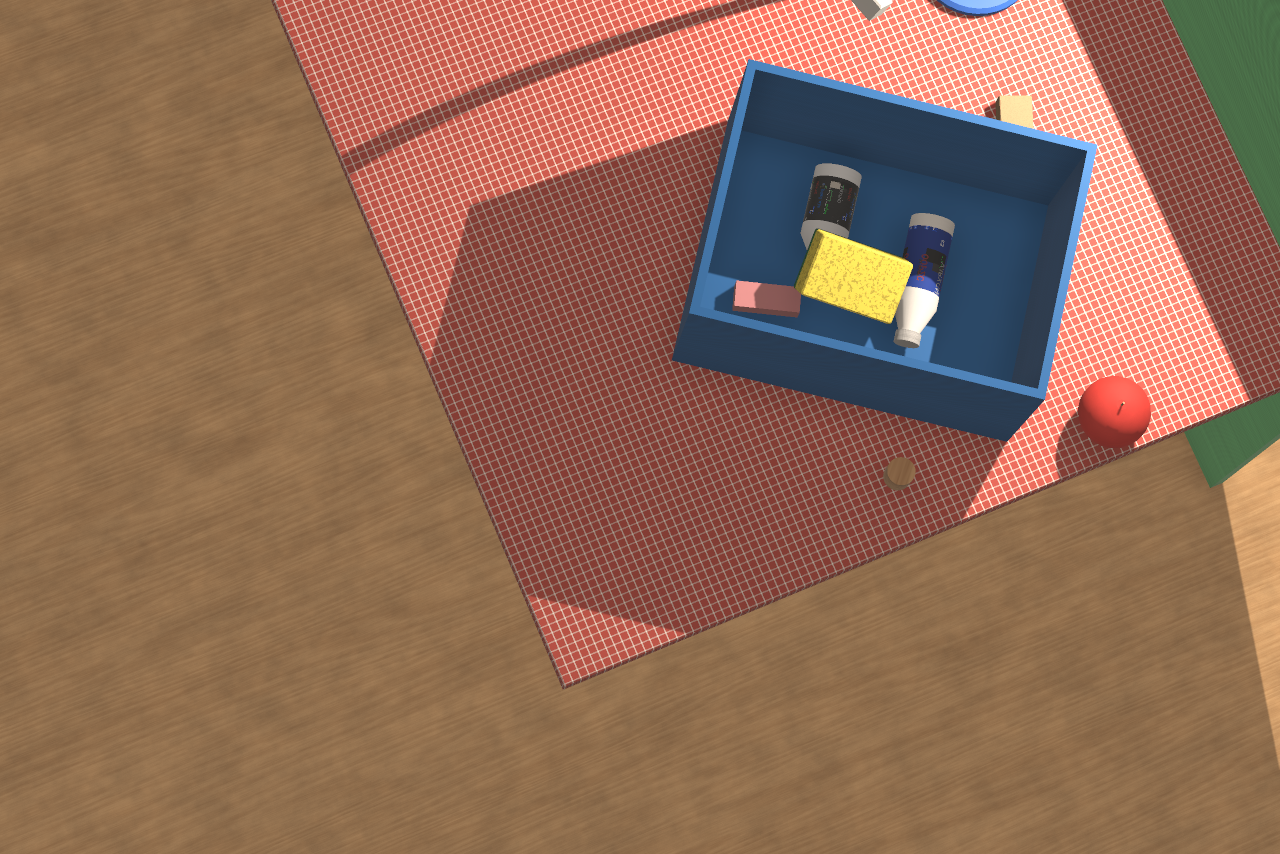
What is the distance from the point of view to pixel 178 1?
15.038ft

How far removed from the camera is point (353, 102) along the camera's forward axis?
3.77 meters

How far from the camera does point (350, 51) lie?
12.398ft

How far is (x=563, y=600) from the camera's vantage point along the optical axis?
144.06 inches

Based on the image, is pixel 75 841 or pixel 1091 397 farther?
pixel 75 841

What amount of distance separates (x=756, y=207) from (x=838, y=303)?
0.549 ft

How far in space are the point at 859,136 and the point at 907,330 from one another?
23.0 cm

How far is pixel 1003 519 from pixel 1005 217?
2.678 ft

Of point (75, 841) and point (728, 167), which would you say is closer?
point (728, 167)

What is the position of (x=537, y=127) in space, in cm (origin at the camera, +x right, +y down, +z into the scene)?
(-12.0, -35.0, 377.7)

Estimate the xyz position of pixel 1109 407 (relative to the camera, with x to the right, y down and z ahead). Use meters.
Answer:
(0.535, -0.022, 3.679)

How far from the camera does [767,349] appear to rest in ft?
11.77

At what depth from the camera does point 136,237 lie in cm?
450.5

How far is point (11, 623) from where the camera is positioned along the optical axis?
4377 millimetres

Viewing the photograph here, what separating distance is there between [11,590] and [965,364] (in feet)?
4.65

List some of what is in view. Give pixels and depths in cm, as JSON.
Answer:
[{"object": "cylinder", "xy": [899, 473], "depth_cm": 368.9}, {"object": "sponge", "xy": [853, 276], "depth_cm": 368.8}]

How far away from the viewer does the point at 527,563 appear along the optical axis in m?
3.67
